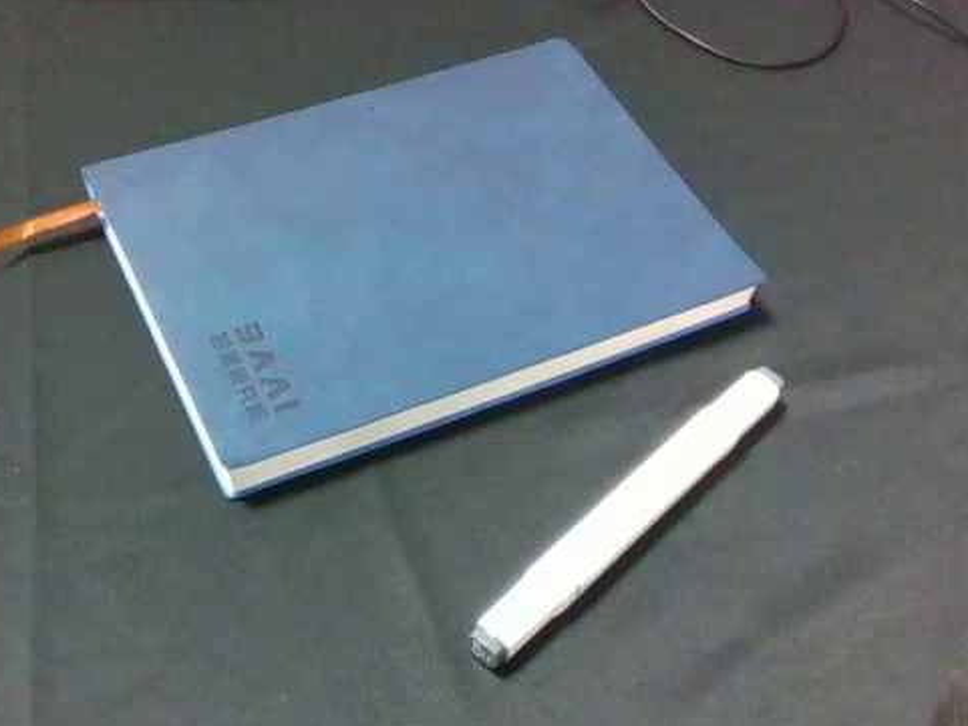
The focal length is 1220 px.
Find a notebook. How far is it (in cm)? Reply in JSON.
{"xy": [419, 258], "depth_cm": 43.7}
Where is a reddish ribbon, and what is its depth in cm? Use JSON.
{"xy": [39, 230], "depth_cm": 45.2}
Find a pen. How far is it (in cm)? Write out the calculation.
Pixel: (624, 517)
Opposite edges: (605, 495), (644, 535)
Span in the image = sqrt((644 - 605)^2 + (535 - 495)^2) = 56 px
True span: about 1.8 cm
Depth = focal length * true span / span in the image = 1220 * 1.8 / 56 = 39.2 cm
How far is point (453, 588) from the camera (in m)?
0.385
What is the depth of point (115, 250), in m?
0.443
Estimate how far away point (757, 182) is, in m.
0.496
